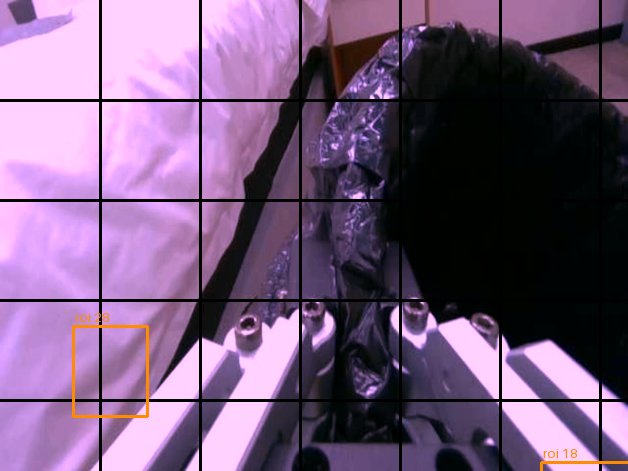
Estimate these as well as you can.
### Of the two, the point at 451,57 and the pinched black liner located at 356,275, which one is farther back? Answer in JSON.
{"value": "point at 451,57"}

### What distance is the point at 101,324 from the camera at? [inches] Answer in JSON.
{"value_in": 10.6}

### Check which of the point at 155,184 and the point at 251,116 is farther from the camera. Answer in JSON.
{"value": "point at 251,116"}

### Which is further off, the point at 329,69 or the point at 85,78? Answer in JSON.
{"value": "point at 329,69"}

